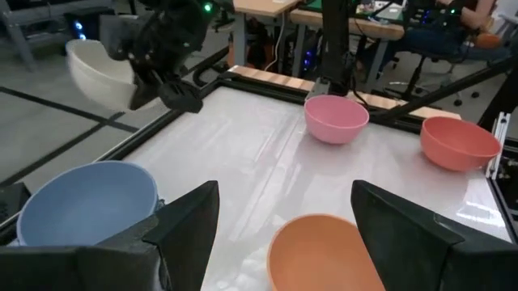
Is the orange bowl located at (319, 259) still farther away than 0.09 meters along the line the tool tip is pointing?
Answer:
yes
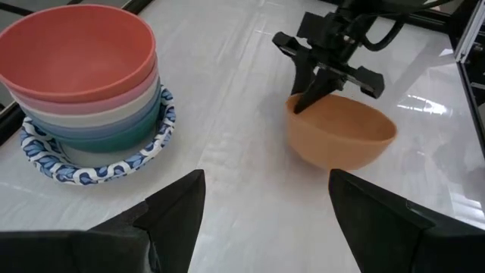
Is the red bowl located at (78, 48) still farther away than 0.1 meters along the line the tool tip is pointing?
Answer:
yes
